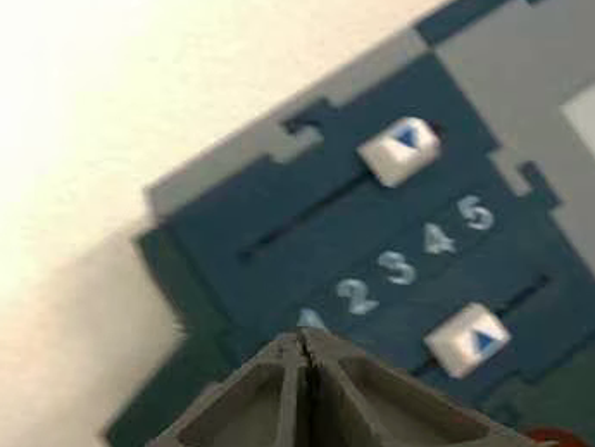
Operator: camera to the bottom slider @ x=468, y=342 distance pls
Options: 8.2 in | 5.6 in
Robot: 8.2 in
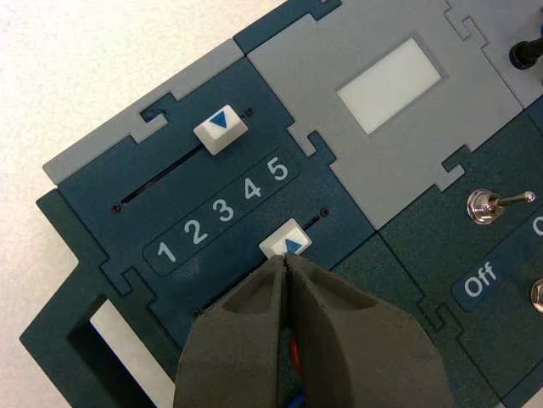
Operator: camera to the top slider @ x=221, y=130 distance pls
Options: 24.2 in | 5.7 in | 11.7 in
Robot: 5.7 in
